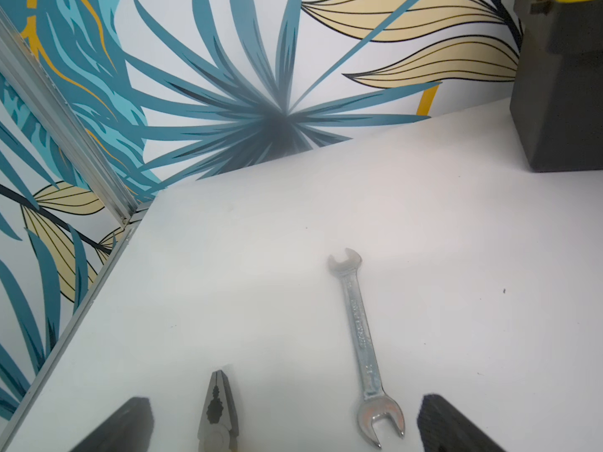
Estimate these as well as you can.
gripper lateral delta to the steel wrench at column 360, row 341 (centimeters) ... right by 5.5
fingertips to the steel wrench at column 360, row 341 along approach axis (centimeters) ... 9.0
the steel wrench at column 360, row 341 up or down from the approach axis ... down
